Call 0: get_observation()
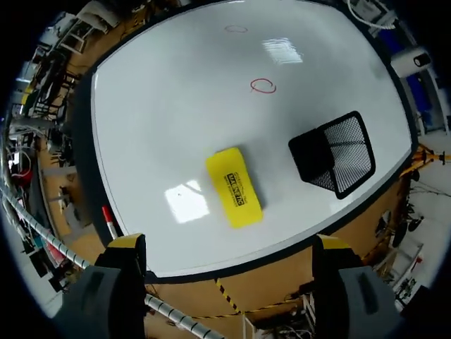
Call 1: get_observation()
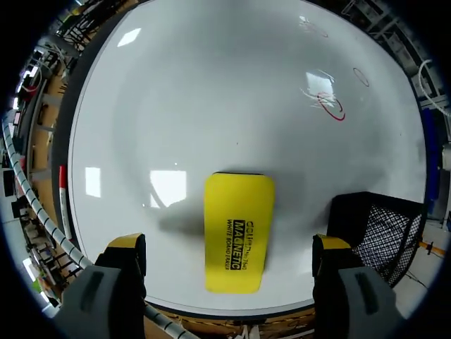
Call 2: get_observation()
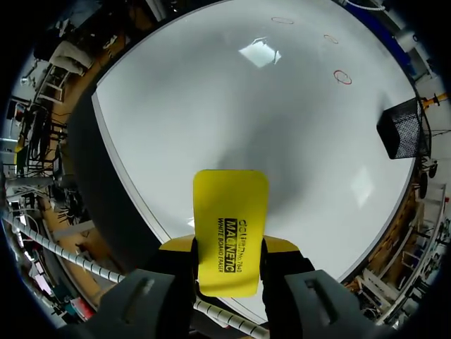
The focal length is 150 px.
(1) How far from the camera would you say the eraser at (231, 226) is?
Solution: Its depth is about 88 mm.
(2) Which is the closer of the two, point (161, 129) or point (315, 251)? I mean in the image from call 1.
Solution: It's point (315, 251).
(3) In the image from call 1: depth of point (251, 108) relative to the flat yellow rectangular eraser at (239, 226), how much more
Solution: The gap is 24 mm.
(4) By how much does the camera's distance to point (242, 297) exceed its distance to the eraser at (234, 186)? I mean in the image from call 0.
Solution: Around 920 mm, I think.
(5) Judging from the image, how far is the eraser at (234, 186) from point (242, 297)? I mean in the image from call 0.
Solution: 1550 mm or so.
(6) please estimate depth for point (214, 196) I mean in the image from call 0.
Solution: Point (214, 196) sits about 227 mm away.
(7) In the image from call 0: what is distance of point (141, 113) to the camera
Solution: I'd estimate 220 mm.
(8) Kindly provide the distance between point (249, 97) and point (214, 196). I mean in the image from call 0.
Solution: approx 166 mm
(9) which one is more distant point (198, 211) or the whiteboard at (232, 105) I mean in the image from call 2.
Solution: The whiteboard at (232, 105) lies farther out.
